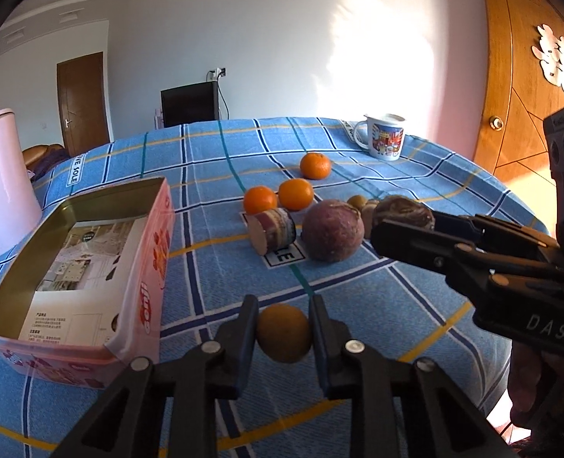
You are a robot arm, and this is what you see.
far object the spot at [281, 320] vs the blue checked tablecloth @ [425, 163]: the blue checked tablecloth @ [425, 163]
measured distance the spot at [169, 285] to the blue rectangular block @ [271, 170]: blue rectangular block not found
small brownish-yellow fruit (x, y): [284, 337]
